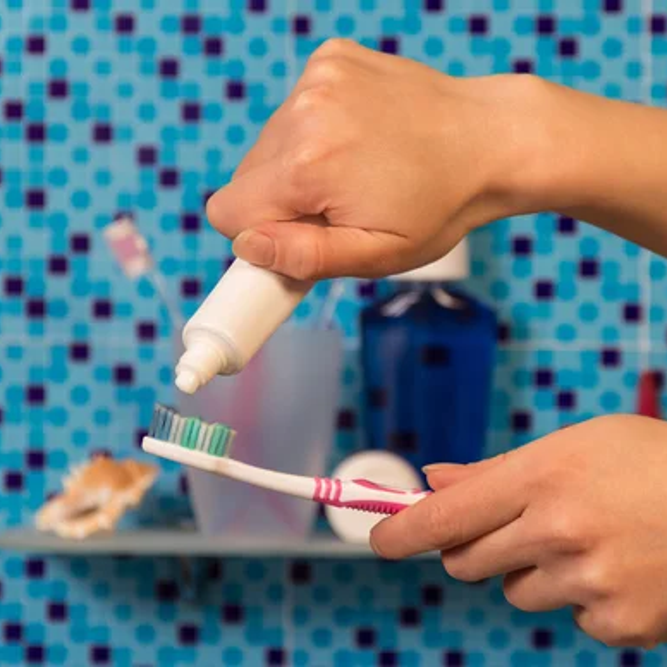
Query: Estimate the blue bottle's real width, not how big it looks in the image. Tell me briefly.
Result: About 7.0 cm.
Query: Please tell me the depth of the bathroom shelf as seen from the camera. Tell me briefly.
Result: About 94.6 cm.
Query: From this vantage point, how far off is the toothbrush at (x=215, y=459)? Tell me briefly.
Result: Close to 67.4 cm.
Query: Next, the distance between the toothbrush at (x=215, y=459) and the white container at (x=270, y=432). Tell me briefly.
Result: Around 27.8 cm.
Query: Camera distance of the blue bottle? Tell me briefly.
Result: About 97.2 cm.
